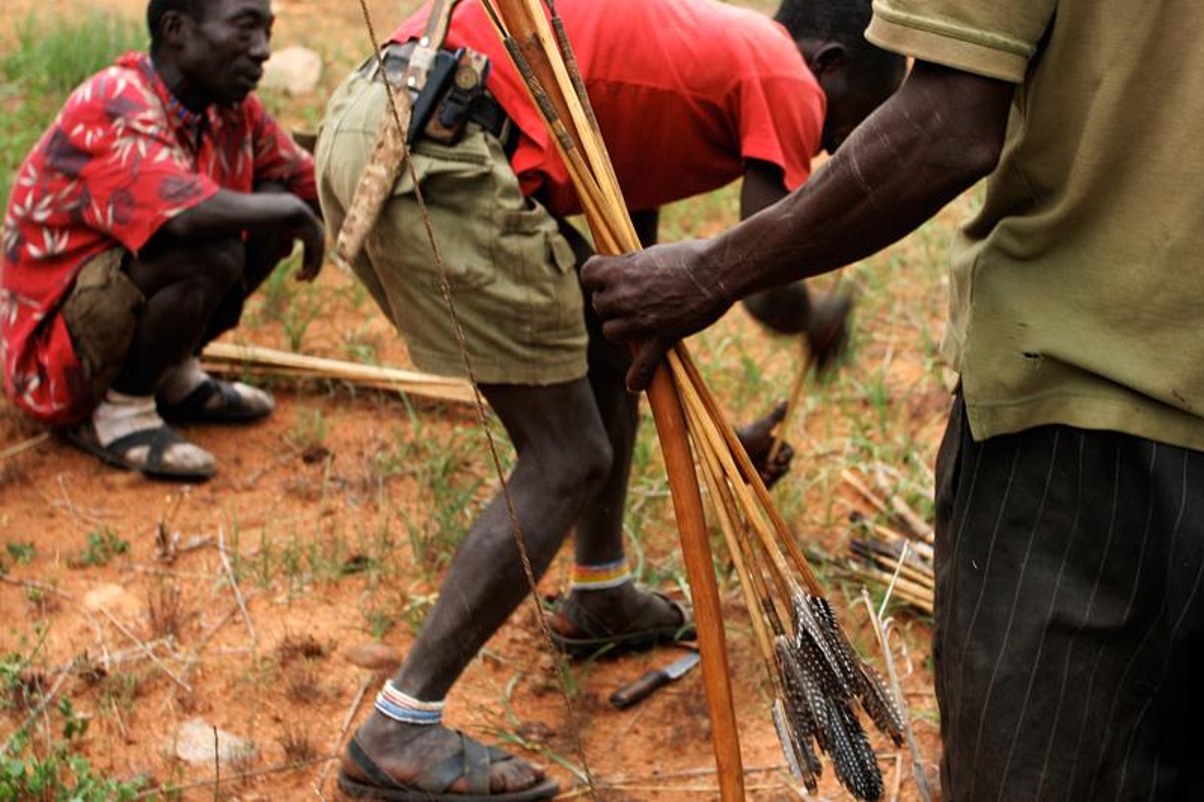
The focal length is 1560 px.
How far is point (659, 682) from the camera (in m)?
3.250
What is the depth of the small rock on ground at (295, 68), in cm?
627.3
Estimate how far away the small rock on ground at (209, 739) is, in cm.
296.7
